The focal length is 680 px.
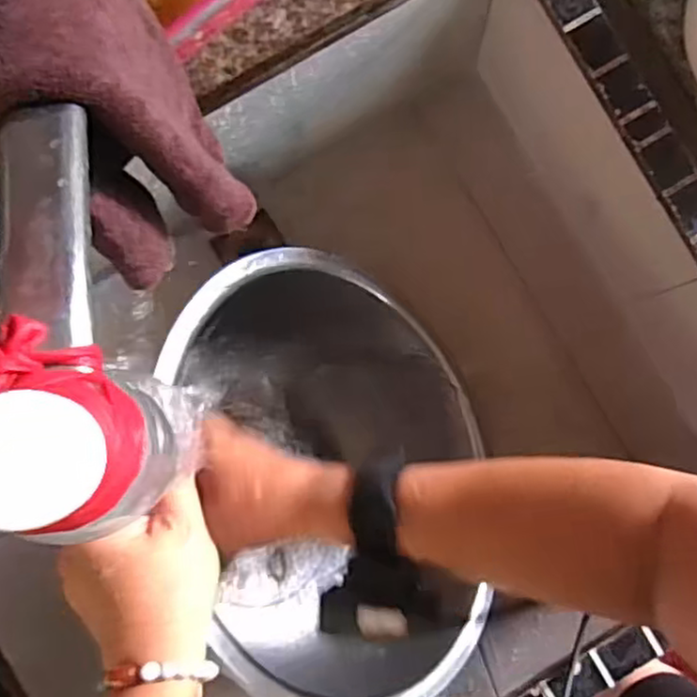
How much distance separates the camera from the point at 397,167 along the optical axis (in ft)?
2.234

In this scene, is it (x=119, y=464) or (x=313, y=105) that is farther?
(x=313, y=105)

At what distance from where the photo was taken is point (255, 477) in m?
0.414

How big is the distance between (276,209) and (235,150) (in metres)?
0.121

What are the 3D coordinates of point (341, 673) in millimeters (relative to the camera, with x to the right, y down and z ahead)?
(-2, 282, 589)

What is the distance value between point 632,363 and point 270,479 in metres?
0.411

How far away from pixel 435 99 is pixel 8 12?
470 mm

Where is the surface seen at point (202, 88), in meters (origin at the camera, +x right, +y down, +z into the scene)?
(-0.098, -0.181, 0.497)

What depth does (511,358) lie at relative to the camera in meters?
0.699

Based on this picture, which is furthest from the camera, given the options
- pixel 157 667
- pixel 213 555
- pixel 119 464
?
pixel 213 555

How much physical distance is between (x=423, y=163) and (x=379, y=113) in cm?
6.3

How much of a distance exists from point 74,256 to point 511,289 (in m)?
0.534

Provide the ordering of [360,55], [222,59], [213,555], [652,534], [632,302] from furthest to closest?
[632,302]
[360,55]
[222,59]
[213,555]
[652,534]

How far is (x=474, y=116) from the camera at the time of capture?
65.9 cm

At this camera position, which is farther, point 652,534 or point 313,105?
point 313,105

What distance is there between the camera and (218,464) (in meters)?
0.428

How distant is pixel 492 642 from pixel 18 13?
1.760 feet

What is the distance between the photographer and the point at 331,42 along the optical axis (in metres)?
0.521

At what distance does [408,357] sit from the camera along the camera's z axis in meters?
0.655

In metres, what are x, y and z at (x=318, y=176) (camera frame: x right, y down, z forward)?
(-0.024, -0.166, 0.674)

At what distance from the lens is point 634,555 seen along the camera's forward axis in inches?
11.82

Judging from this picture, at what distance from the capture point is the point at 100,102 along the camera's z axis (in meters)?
0.253
